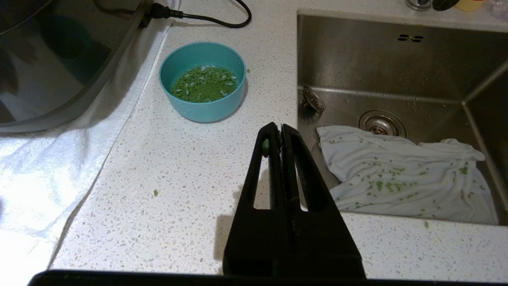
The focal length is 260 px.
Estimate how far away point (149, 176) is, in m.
0.290
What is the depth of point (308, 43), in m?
0.507
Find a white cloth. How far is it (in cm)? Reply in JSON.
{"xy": [59, 170], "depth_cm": 27.7}
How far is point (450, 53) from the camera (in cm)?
50.0
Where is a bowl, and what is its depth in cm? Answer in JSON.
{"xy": [203, 79], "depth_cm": 35.0}
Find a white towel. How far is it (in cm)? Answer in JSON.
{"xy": [400, 174], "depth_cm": 48.6}
